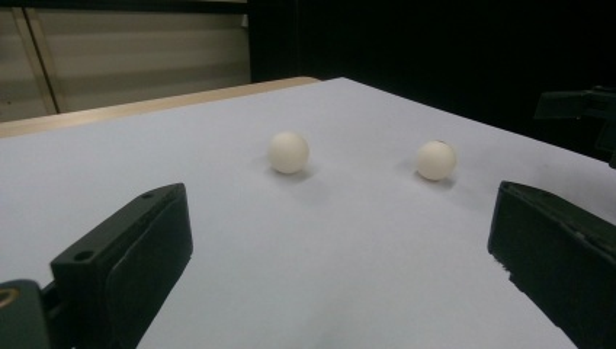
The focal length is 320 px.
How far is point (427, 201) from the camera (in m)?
0.292
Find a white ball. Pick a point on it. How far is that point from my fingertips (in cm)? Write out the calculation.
Where the fingertips would meet: pixel (335, 195), depth ≈ 11.4 cm
White ball: pixel (289, 151), depth ≈ 28.7 cm
Ahead = object depth − fingertip depth = 28.7 − 11.4 = 17.3 cm
Right of the fingertips ≈ -2.6 cm
Down from the fingertips ≈ -2.8 cm
Distance = √(ahead² + right² + down²) = √(17.3² + (-2.6)² + (-2.8)²) = 17.7 cm
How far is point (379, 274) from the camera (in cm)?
21.2
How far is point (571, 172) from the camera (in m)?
0.376
